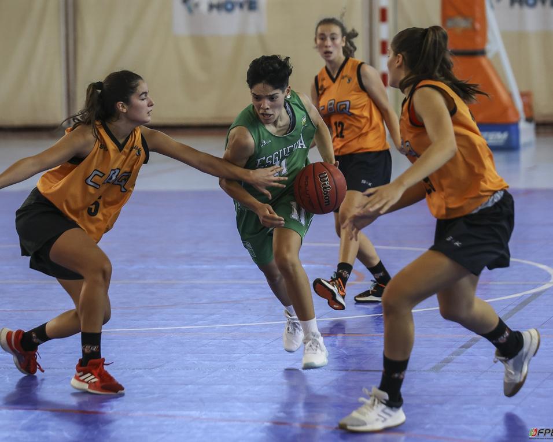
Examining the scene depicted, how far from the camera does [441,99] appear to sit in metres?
6.73

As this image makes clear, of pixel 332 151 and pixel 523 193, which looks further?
pixel 523 193

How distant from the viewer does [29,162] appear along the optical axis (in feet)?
25.3

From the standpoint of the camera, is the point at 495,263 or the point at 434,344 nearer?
the point at 495,263

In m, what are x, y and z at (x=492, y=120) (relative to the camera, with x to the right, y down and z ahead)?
(3.11, -1.45, 26.27)

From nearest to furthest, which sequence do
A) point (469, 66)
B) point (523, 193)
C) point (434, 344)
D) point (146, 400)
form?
point (146, 400) < point (434, 344) < point (523, 193) < point (469, 66)

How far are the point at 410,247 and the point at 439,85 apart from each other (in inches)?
300

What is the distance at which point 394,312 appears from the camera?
21.9ft

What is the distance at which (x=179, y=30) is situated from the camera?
109ft

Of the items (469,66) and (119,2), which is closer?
(469,66)

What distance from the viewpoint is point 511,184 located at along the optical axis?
2039cm

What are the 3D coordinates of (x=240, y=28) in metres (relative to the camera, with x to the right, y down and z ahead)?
(-0.64, -3.49, 33.00)

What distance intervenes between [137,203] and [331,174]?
11.0 metres

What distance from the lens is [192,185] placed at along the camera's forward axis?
22.5m

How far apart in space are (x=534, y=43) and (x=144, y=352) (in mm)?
23230

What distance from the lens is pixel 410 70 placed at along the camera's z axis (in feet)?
23.4

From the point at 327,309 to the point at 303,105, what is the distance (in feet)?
7.26

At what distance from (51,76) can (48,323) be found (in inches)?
1007

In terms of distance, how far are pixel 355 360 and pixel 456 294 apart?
1.78 metres

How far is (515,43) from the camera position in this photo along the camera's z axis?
104 feet

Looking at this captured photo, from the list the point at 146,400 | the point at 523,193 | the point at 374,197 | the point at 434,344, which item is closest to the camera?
the point at 374,197

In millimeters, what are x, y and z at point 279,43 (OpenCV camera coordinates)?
(47, -3199, 32906)

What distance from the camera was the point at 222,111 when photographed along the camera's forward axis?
33656mm
